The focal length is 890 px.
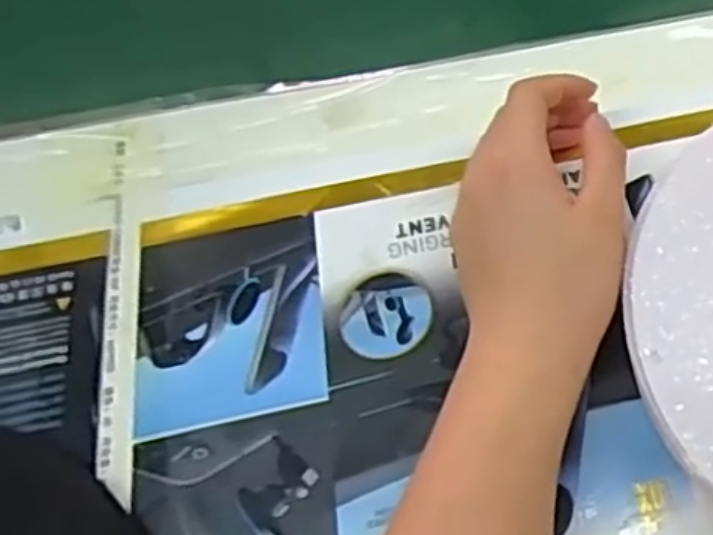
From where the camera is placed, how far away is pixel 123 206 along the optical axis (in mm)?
474

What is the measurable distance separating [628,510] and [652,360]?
0.217ft

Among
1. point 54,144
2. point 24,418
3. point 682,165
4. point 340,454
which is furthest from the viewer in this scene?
point 54,144

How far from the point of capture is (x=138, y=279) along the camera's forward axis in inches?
17.94

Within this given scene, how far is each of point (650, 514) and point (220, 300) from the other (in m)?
0.211

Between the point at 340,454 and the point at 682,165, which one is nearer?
the point at 682,165

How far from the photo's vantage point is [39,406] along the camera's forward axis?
443 mm

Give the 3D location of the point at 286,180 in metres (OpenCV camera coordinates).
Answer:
(-0.030, -0.043, 0.457)

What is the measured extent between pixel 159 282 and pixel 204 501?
0.103m

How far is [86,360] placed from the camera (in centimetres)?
44.3

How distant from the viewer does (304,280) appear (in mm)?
433

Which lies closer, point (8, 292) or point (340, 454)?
point (340, 454)

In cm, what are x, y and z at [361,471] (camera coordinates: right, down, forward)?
(0.6, 8.2, 39.2)

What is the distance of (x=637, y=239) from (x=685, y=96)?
0.119 metres

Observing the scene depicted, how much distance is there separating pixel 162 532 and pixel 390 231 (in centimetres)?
15.0

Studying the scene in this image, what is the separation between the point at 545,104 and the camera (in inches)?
14.68

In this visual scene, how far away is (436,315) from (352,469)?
0.235 feet

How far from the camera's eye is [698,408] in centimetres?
31.6

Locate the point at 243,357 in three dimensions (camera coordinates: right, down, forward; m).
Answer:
(-0.044, 0.037, 0.424)

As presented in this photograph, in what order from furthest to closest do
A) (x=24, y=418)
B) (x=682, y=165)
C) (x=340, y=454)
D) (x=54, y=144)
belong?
(x=54, y=144), (x=24, y=418), (x=340, y=454), (x=682, y=165)

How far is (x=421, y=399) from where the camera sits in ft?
1.291

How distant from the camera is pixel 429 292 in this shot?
0.416 meters

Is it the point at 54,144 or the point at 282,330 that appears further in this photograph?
the point at 54,144
